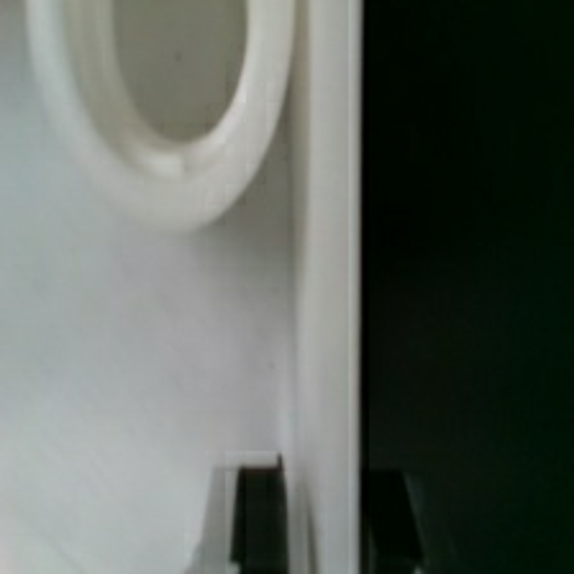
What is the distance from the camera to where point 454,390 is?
98 mm

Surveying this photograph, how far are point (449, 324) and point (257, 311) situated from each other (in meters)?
0.046

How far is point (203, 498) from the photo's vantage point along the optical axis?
84mm

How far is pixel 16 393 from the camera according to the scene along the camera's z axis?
7.8 cm

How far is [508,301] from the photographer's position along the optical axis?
0.097 metres

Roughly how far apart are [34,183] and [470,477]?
104 millimetres

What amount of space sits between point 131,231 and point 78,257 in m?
0.010

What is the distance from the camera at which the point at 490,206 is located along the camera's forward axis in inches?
3.65

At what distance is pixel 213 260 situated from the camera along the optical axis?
0.081 metres

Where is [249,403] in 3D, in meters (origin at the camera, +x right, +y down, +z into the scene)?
(-0.008, 0.014, 0.083)

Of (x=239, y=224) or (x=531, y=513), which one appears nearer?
(x=239, y=224)

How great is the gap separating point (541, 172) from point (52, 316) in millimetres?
106

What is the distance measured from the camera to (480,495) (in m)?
0.104

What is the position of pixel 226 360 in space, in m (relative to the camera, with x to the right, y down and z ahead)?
(-0.013, 0.009, 0.083)

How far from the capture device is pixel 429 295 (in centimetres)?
9.4

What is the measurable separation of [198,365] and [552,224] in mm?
83

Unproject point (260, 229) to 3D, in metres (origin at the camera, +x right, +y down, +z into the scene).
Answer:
(-0.006, -0.006, 0.081)

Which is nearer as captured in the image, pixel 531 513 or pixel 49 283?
pixel 49 283

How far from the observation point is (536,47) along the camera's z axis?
8.9 centimetres
